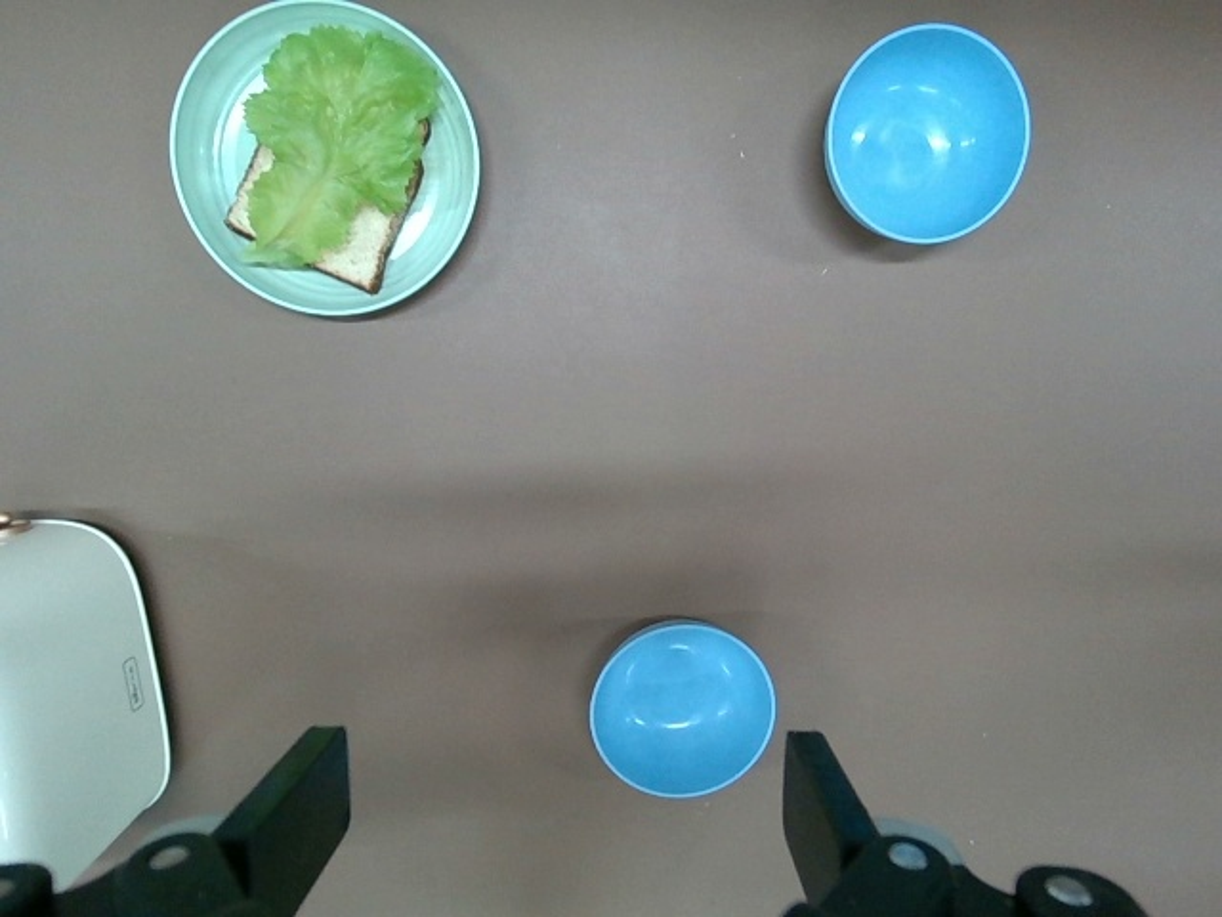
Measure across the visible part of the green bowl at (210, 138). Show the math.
True size ≈ 19.8 cm
Opposite edges: (218, 262), (430, 50)
Size in pixels = √((430 − 218)² + (262 − 50)²) = 300 px
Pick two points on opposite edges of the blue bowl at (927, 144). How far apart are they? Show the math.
True size ≈ 13.2 cm
Opposite edges: (833, 101), (1023, 165)
Size in pixels = √((1023 − 833)² + (165 − 101)²) = 200 px
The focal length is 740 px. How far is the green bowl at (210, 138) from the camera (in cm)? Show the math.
Distance = focal length × true size / size in pixels = 740 × 19.8 / 300 = 48.8 cm
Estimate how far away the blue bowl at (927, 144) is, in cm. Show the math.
Distance = focal length × true size / size in pixels = 740 × 13.2 / 200 = 48.8 cm
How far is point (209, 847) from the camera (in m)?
0.106
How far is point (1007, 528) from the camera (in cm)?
57.1
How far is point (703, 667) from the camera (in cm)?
56.8
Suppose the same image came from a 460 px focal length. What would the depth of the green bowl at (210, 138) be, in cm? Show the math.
Distance = focal length × true size / size in pixels = 460 × 19.8 / 300 = 30.4 cm
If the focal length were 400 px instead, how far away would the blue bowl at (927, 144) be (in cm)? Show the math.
Distance = focal length × true size / size in pixels = 400 × 13.2 / 200 = 26.4 cm
